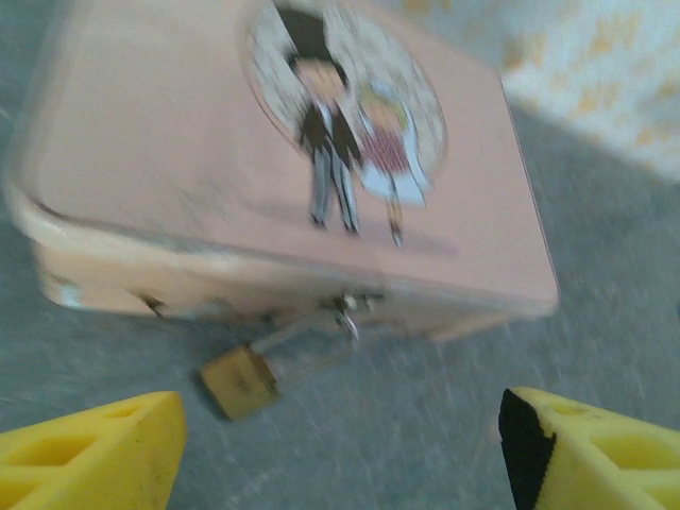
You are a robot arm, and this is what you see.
Which is closer: the spot at <230, 442>, the spot at <168, 186>?
=> The spot at <168, 186> is nearer the lens.
Taking depth into account, what's the distance between the spot at <422, 225> and the spot at <466, 193>? No need to be exact.
=> They're about 0.04 m apart.
what is distance of the spot at <466, 193> to the camera
No need to be exact.
=> It's 0.22 m away.
Let me know the depth of the spot at <422, 225>. No need to be exact.
=> Close to 0.19 m.
From where the camera is, is the spot at <531, 274> the more distant one compared to the spot at <94, 387>? (yes/no)
=> yes
Camera distance of the spot at <261, 32>? No need to be exact.
=> 0.18 m.
how far is it the spot at <261, 32> to the spot at <168, 186>
No need to be exact.
=> Straight line: 0.09 m.
Tell me the distance between the spot at <94, 387> and the spot at <230, 442>. No need to be exact.
=> That's roughly 0.06 m.
